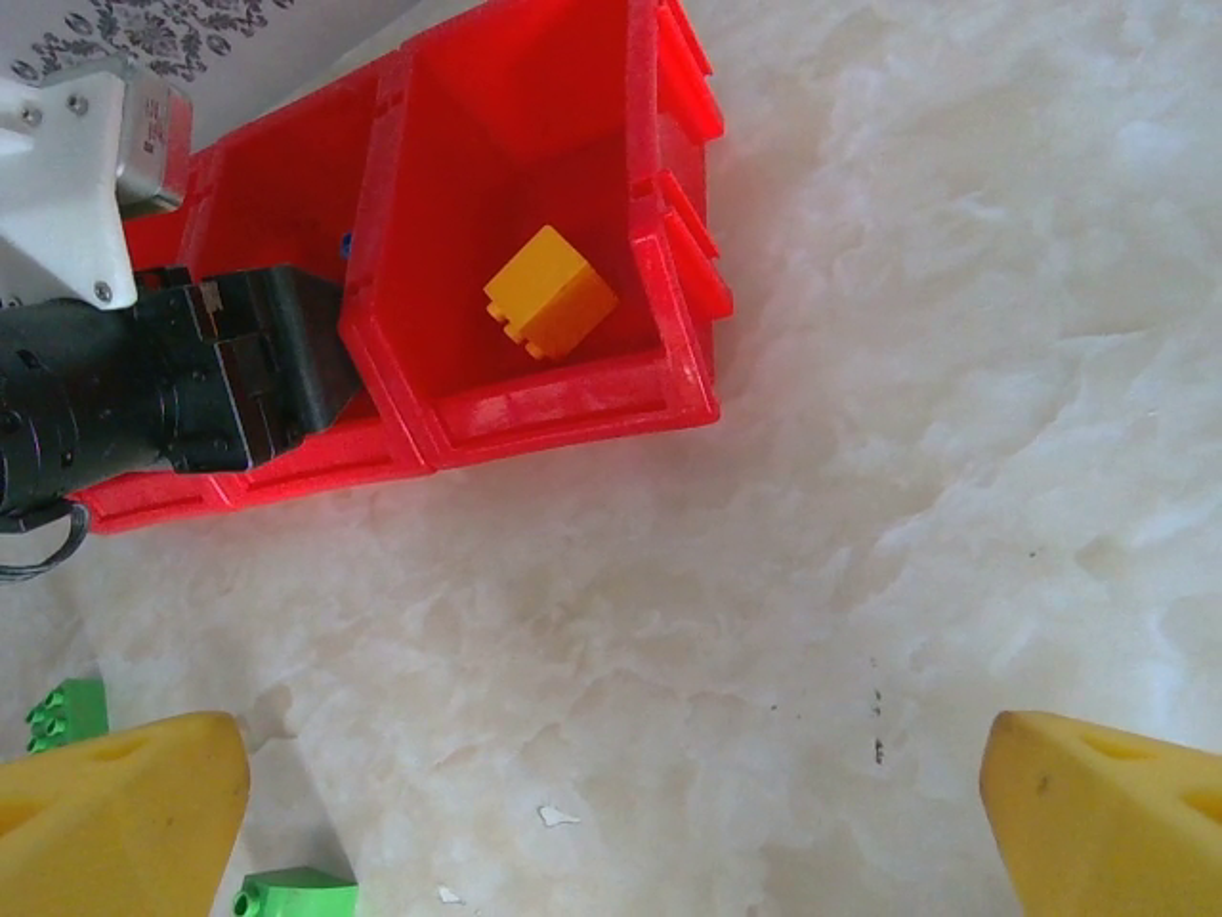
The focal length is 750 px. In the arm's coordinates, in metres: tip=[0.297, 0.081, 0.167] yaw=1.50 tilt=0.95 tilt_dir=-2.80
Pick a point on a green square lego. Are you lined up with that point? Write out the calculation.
Green square lego: at (302, 883)
Where the gripper would land if it went straight down: (872, 765)
Gap right in the image ≈ -0.213 m
Gap up in the image ≈ -0.040 m
Image right, in the arm's axes = (cos(yaw), sin(yaw)) = (cos(1.50), sin(1.50)) = (0.071, 0.997)
Image up, in the arm's axes = (-sin(yaw), cos(yaw)) = (-0.997, 0.071)
Move = gap right · image right + gap up · image up = -0.213 · (0.071, 0.997) + (-0.040) · (-0.997, 0.071) = (0.025, -0.215) m
Target = tip + move = (0.297, 0.081) + (0.025, -0.215) = (0.322, -0.134) m
Length of the move = √(0.025² + (-0.215)²) = 0.216 m
Lined up (within 0.02 m)? 0.216 ≥ 0.02, so no
